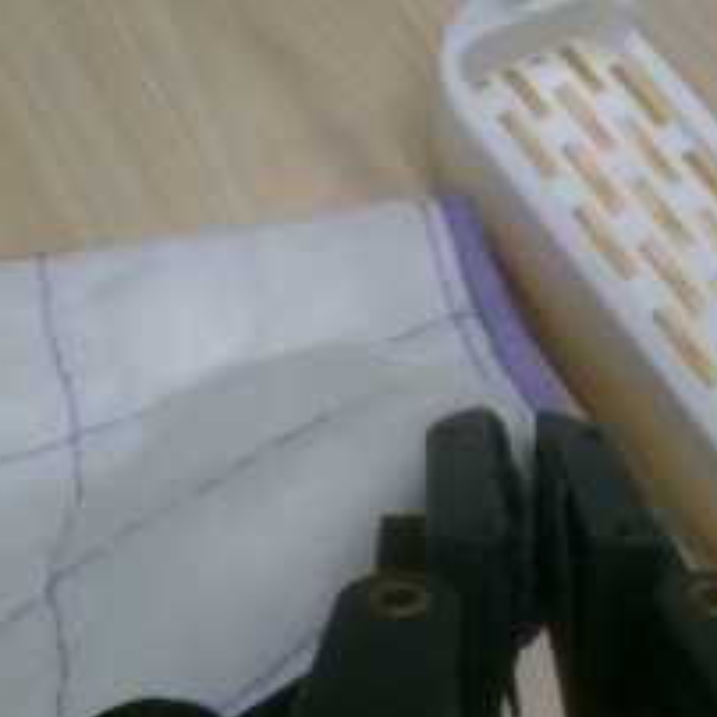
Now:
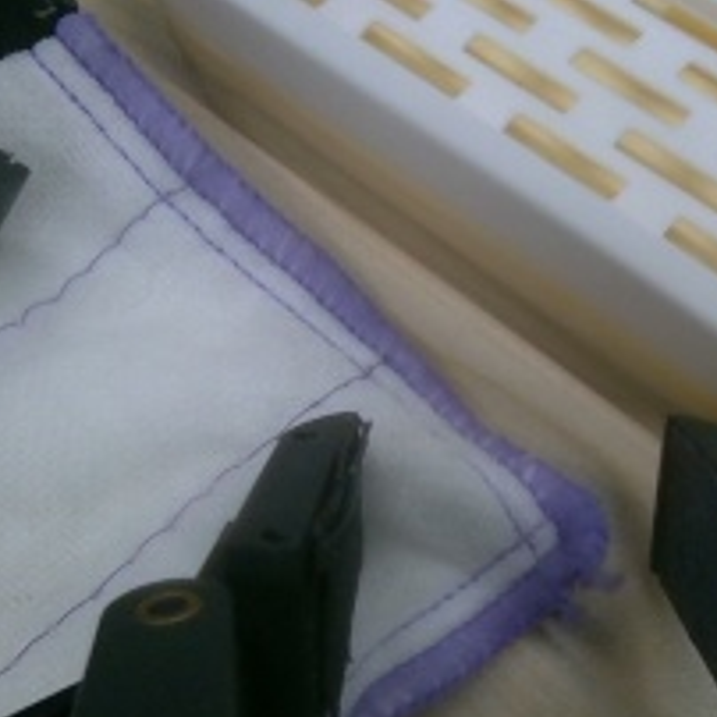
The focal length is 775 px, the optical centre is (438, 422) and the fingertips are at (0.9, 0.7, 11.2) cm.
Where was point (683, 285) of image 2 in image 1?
out of view
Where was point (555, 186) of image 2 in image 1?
[677, 367]
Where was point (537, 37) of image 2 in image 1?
[691, 255]
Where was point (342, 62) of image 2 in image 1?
[559, 232]
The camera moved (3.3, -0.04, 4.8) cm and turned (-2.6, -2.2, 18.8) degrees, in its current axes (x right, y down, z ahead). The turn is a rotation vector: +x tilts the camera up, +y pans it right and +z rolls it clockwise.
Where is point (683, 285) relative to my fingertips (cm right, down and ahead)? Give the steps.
Same point in image 1: out of view, so can't triangulate
Depth ≈ 10.3 cm
Right of the camera = (x − centre x) × depth ÷ focal length = (683 − 438) × 10.3 ÷ 775 = 3.3 cm
Down from the camera = (y − centre y) × depth ÷ focal length = (285 − 422) × 10.3 ÷ 775 = -1.8 cm
Offset = (right, down, depth) − fingertips = (3.3, -1.8, 10.3) − (0.9, 0.7, 11.2) = (2.4, -2.5, -0.9) cm
Is that point where the fingertips would close? no
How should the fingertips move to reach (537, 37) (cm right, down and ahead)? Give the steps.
Same point in image 1: (691, 255)
Lens distortion: small
With the camera's turn undone = (691, 255) rotated by (2.6, 2.2, -18.8) degrees = (652, 136)
Shift in x = 652 − 537 = 115 px
Pixels from centre = 652 − 438 = 214 px
Depth = (focal length × move right − pixels from centre × move ahead) ÷ shift = (775 × 3.3 − 214 × 4.8) ÷ 115 = (2557.5 − 1027.2) ÷ 115 = 1530.3 ÷ 115 = 13.3 cm
Right of the camera = (x − centre x) × depth ÷ focal length = (537 − 438) × 13.3 ÷ 775 = 1.7 cm
Down from the camera = (y − centre y) × depth ÷ focal length = (37 − 422) × 13.3 ÷ 775 = -6.6 cm
Offset = (right, down, depth) − fingertips = (1.7, -6.6, 13.3) − (0.9, 0.7, 11.2) = (0.8, -7.3, 2.1) cm
Is that point where the fingertips would close? no
